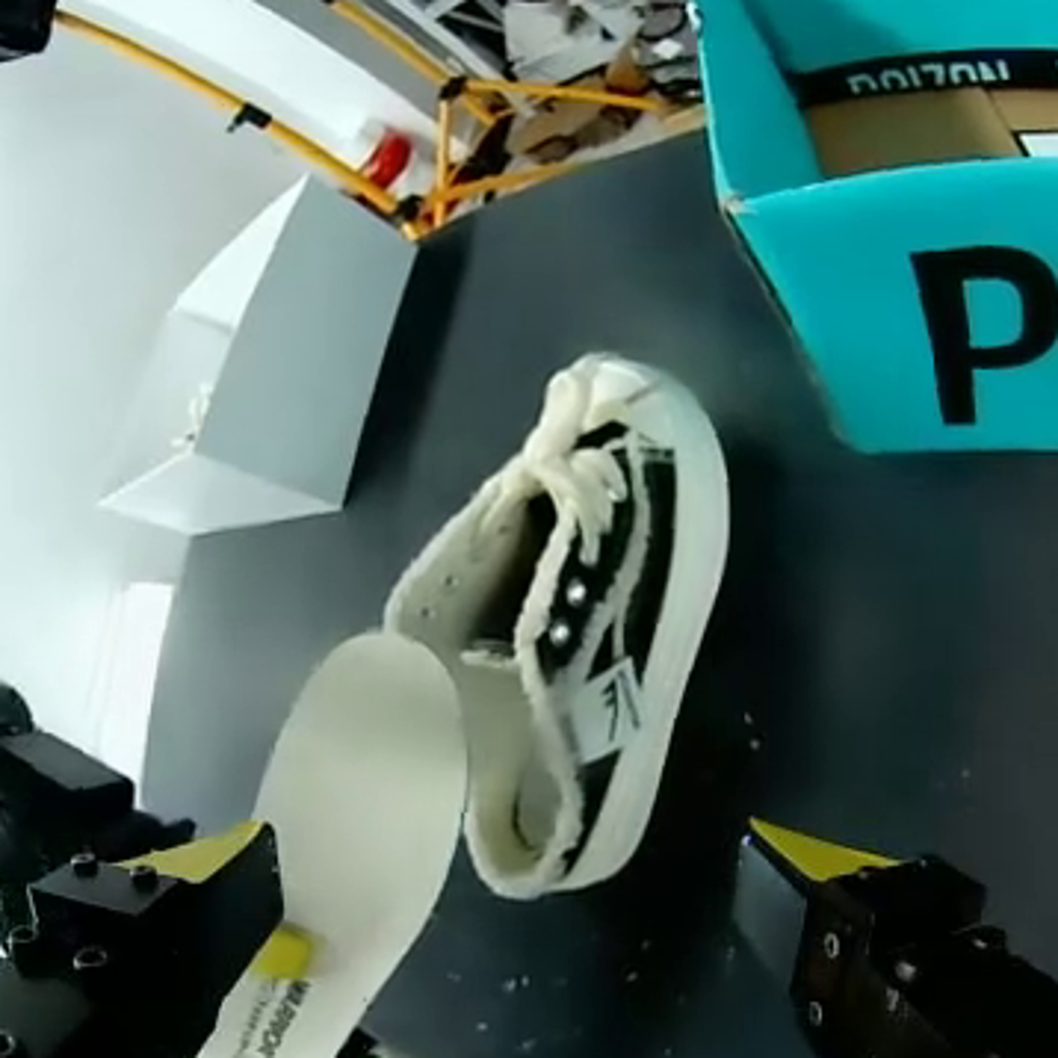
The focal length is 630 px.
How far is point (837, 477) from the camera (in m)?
0.251
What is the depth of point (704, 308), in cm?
31.5
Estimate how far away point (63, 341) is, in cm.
118.3
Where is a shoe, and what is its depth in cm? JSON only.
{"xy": [562, 595], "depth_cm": 23.1}
